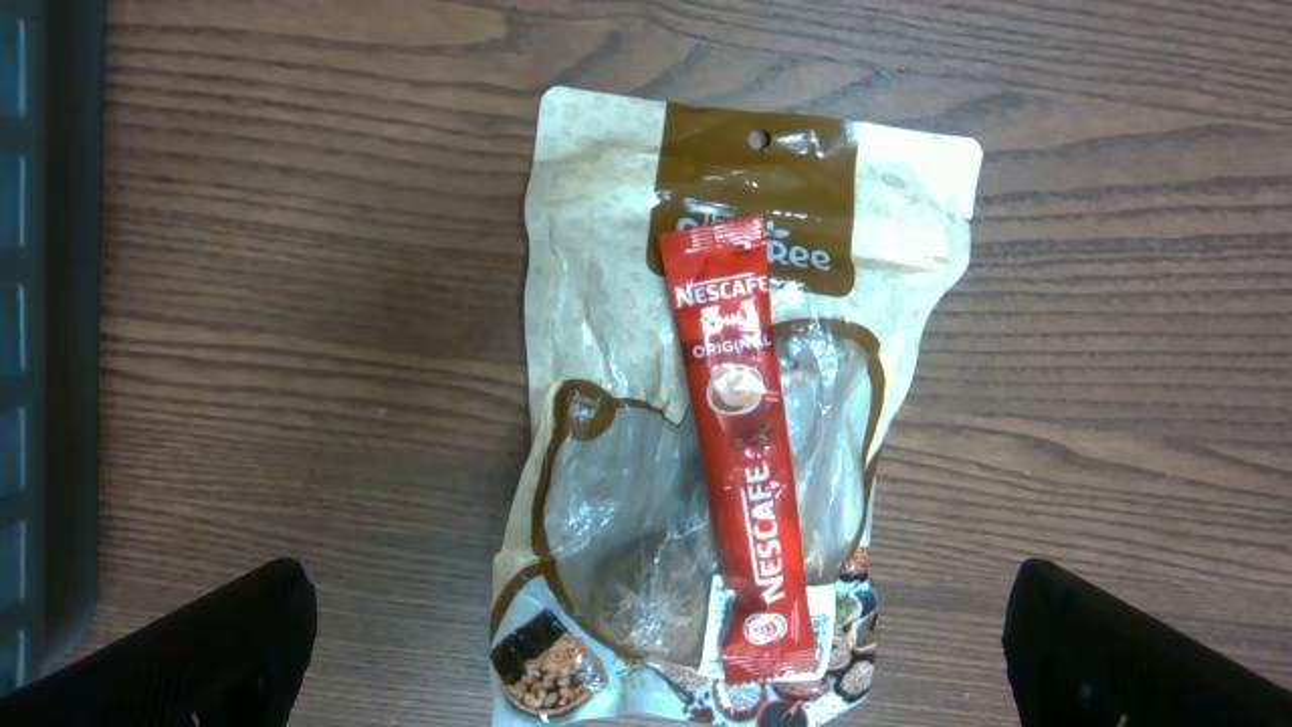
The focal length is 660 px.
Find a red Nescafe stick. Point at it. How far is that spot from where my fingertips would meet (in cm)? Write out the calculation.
Where the fingertips would meet: at (642, 597), depth ≈ 9.5 cm
Red Nescafe stick: at (715, 255), depth ≈ 20.6 cm
Ahead = object depth - fingertip depth = 20.6 - 9.5 = 11.1 cm
Right of the fingertips ≈ 2.2 cm
Down from the fingertips ≈ -6.8 cm
Straight-line distance = √(ahead² + right² + down²) = √(11.1² + 2.2² + (-6.8)²) = 13.2 cm
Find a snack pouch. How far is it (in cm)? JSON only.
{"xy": [612, 625], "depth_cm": 23.1}
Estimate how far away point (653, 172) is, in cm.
21.8
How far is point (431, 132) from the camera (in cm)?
22.9
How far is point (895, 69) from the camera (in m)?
0.23
